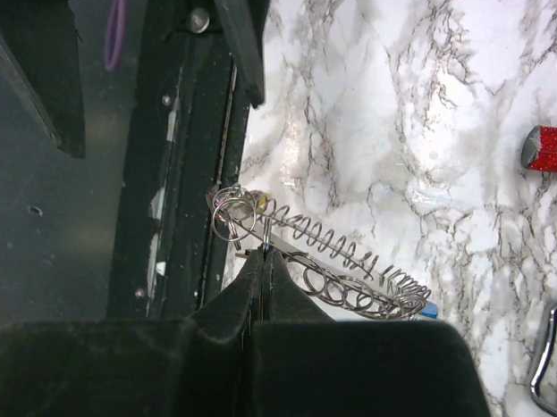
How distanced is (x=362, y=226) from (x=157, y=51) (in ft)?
1.074

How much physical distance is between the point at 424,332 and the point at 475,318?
365 mm

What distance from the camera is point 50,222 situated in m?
0.473

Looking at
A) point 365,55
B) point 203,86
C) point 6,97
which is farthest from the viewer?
point 6,97

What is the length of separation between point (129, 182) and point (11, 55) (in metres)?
0.345

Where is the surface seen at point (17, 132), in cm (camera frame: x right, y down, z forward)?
(-36.8, -10.7, 49.3)

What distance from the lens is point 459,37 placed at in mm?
348

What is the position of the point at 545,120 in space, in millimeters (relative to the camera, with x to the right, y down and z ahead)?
(253, -84, 327)

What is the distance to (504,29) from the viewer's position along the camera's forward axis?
1.109ft

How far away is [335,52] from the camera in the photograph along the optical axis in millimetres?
381

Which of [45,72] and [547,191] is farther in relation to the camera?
[547,191]

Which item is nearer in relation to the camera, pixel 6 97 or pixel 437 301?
pixel 437 301

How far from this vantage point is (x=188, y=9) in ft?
1.387

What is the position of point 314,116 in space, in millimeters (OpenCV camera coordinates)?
(39, -101, 385)

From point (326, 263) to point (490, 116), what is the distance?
0.718 ft

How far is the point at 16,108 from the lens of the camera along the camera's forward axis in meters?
0.495

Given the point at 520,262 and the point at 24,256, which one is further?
the point at 24,256

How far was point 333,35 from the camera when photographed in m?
0.382

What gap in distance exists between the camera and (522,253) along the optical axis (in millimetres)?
328

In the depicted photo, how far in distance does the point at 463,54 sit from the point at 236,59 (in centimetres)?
32.6

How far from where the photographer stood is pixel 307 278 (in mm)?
371

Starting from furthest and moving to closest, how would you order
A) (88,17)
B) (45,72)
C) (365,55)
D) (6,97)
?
(6,97)
(88,17)
(365,55)
(45,72)

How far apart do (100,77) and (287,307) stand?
48.2 cm
